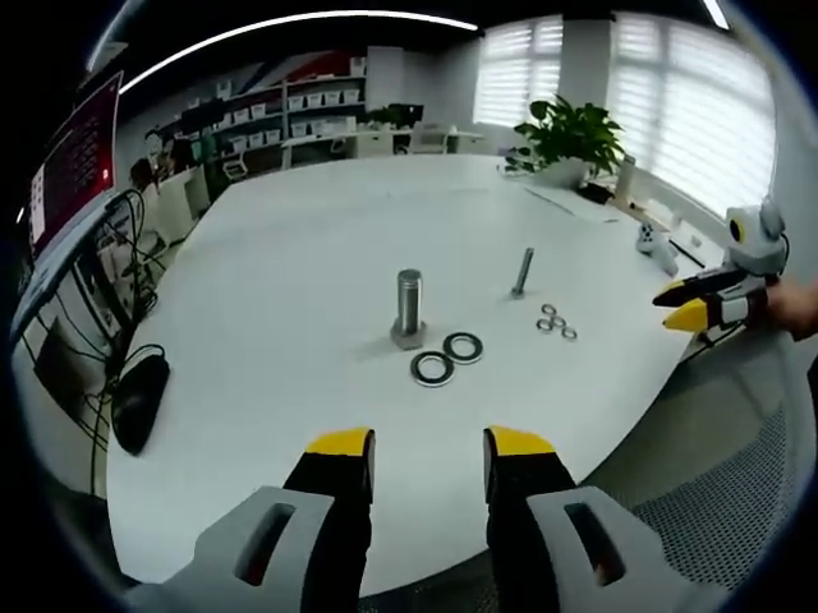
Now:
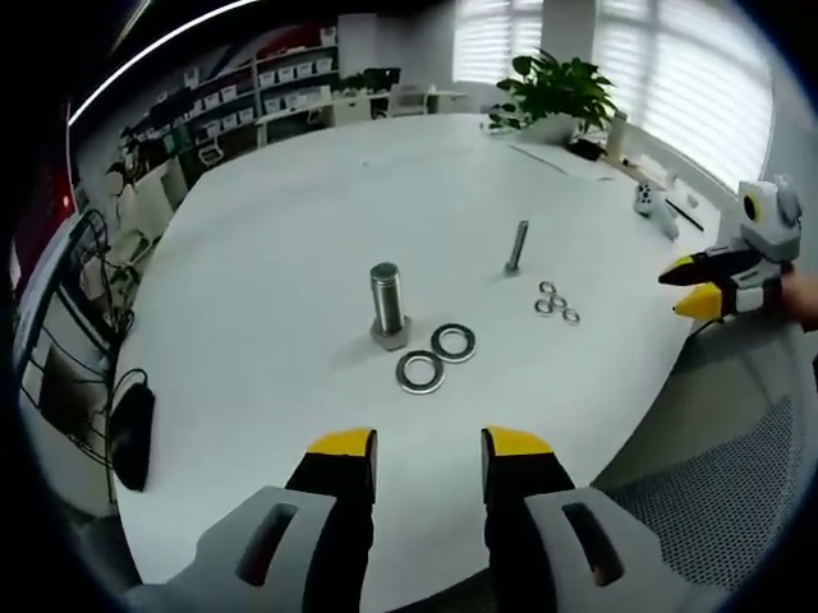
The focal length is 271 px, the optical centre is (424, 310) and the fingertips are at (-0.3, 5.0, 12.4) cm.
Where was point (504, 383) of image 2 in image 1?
[507, 385]
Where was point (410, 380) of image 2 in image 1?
[422, 375]
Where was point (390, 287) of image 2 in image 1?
[414, 289]
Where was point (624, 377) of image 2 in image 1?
[618, 389]
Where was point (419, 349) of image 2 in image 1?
[433, 350]
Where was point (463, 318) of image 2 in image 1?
[472, 329]
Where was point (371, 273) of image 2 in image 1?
[398, 276]
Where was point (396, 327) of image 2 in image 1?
[414, 329]
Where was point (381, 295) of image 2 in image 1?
[406, 295]
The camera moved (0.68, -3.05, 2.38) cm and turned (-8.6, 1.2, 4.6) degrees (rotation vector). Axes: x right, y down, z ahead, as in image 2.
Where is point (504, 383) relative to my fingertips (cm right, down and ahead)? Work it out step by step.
Same point in image 1: (507, 385)
Lens distortion: small
Without the rotation = (507, 385) rotated by (8.6, -1.2, -4.6) degrees = (503, 336)
Parallax in y = 336 − 383 = -47 px
Pixels from centre = 336 − 310 = 26 px
Depth = (focal length × move down − pixels from centre × move ahead) ÷ parallax = (271 × (-3.05) − 26 × 2.38) ÷ (-47) = (-826.55 − 61.88) ÷ (-47) = -888.43 ÷ (-47) = 18.9 cm
Right of the camera ≈ 5.9 cm
Down from the camera ≈ 5.4 cm
From the fingertips = (right, down, depth) − fingertips = (5.9, 5.4, 18.9) − (-0.3, 5.0, 12.4) = (6.2, 0.4, 6.5) cm
Between the fingers? no
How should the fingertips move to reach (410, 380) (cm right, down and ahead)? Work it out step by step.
Same point in image 1: (422, 375)
Lens distortion: small
Without the rotation = (422, 375) rotated by (8.6, -1.2, -4.6) degrees = (420, 333)
Parallax in y = 333 − 380 = -47 px
Pixels from centre = 333 − 310 = 23 px
Depth = (focal length × move down − pixels from centre × move ahead) ÷ parallax = (271 × (-3.05) − 23 × 2.38) ÷ (-47) = (-826.55 − 54.74) ÷ (-47) = -881.29 ÷ (-47) = 18.8 cm
Right of the camera = (x − centre x) × depth ÷ focal length = (410 − 424) × 18.8 ÷ 271 = -1.0 cm
Down from the camera = (y − centre y) × depth ÷ focal length = (380 − 310) × 18.8 ÷ 271 = 4.9 cm
From the fingertips = (right, down, depth) − fingertips = (-1.0, 4.9, 18.8) − (-0.3, 5.0, 12.4) = (-0.7, -0.1, 6.4) cm
Between the fingers? no
